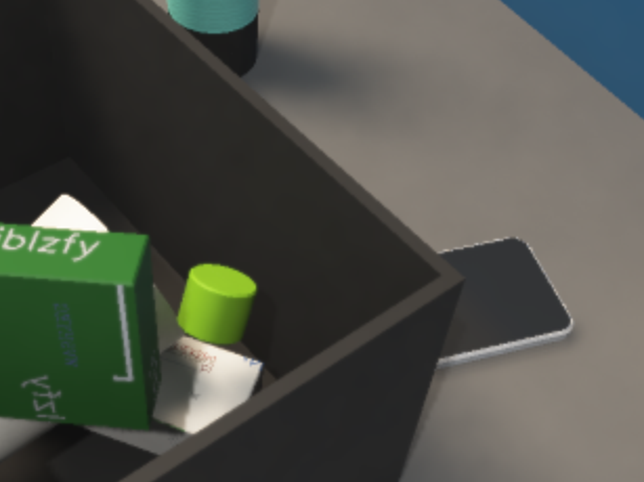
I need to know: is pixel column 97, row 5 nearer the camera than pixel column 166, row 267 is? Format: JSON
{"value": true}
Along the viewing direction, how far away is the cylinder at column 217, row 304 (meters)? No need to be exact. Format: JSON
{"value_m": 0.39}
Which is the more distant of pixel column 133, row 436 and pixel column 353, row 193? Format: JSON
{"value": "pixel column 133, row 436"}
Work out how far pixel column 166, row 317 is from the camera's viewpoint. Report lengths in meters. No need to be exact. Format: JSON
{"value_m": 0.40}
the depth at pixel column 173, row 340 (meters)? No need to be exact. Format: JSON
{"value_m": 0.42}
